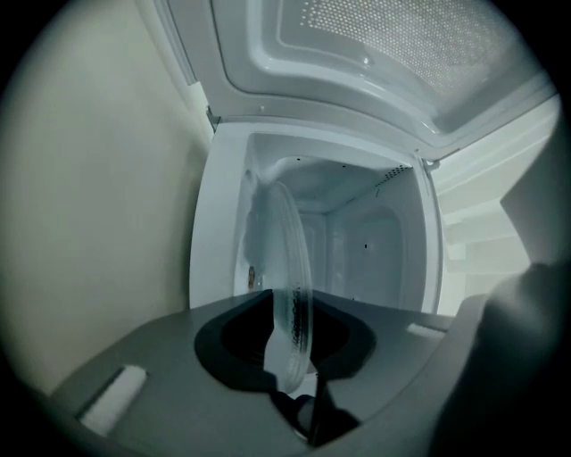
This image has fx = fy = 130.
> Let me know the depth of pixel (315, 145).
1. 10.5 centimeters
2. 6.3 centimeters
1
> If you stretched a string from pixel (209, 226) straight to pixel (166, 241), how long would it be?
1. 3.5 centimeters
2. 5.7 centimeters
1
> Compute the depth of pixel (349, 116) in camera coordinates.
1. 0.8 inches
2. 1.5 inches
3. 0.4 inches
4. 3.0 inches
4
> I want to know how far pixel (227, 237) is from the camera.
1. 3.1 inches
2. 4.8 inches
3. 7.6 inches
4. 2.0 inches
1
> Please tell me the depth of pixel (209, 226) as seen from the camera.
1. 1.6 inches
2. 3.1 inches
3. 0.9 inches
2
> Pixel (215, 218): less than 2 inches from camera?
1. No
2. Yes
1
